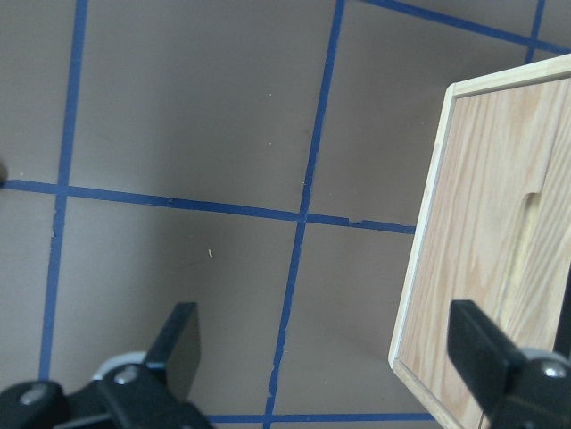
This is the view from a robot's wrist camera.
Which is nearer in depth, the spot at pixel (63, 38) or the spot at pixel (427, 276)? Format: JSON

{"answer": "spot at pixel (63, 38)"}

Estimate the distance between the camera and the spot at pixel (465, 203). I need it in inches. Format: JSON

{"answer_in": 16.1}

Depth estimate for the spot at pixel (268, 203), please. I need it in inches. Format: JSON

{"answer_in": 17.3}

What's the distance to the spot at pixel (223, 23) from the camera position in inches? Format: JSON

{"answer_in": 15.8}

